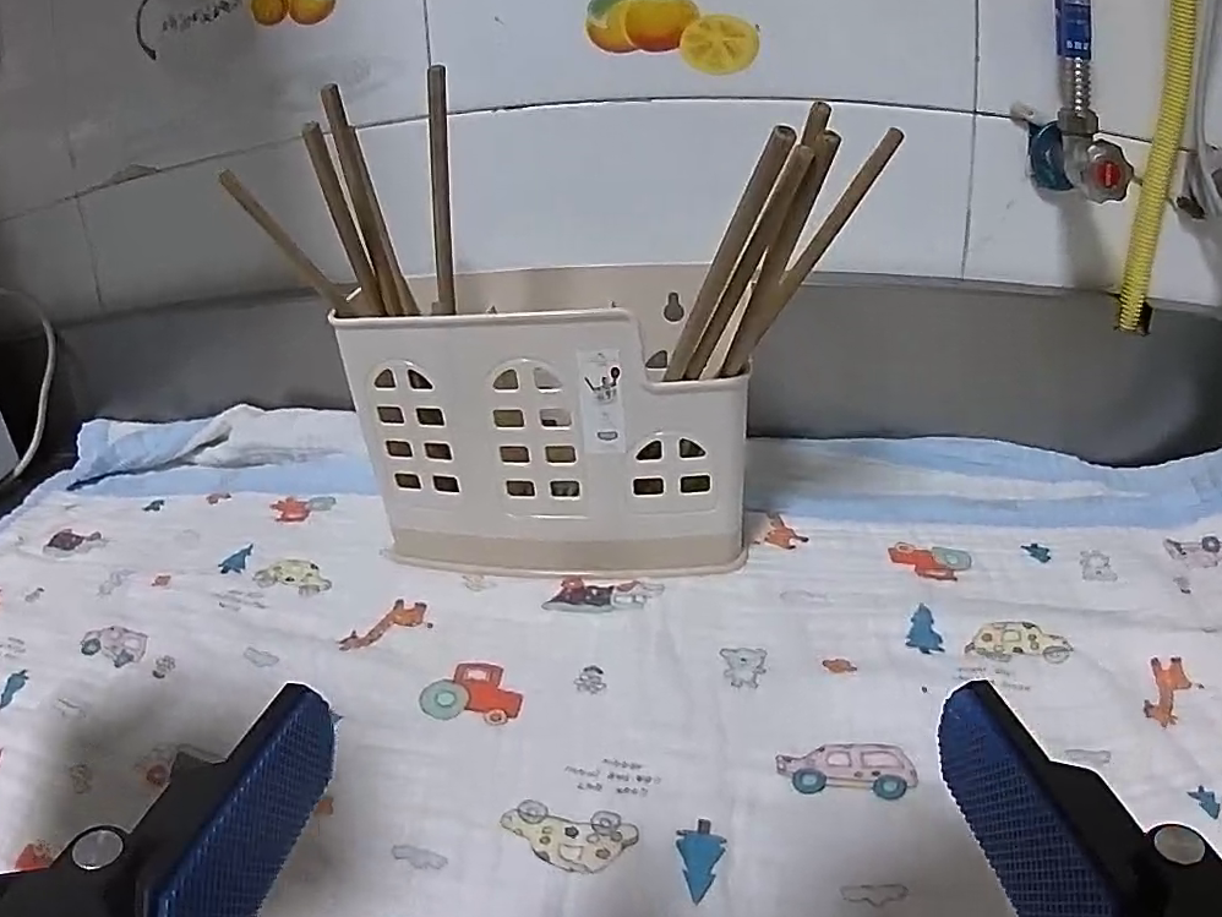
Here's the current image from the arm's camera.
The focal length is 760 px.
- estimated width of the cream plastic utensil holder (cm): 18
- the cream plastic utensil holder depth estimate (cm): 35
